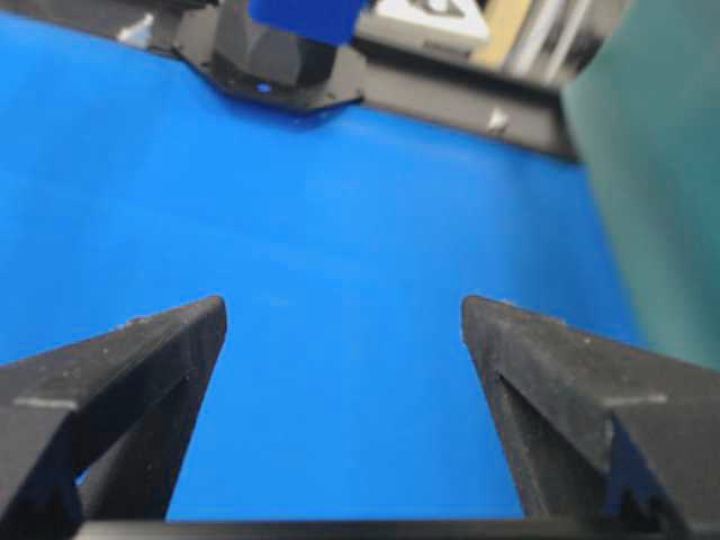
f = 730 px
The surface at (144,61) is how far from the surface at (131,479) (m)? approximately 0.655 m
Compute the depth of the surface at (402,476) in camera coordinates. Report lengths in m. approximately 0.459 m
Any idea how far the surface at (352,344) is from the surface at (402,476) (m)? approximately 0.106 m
how much behind the surface at (131,479) is the surface at (585,134)
Report lengths in m. approximately 0.715 m
Compute the depth of the surface at (275,394) in camera coordinates. Report lengths in m. approximately 0.471 m
I'd like the distance from the camera to the surface at (234,151). Report lengths in m. approximately 0.646 m
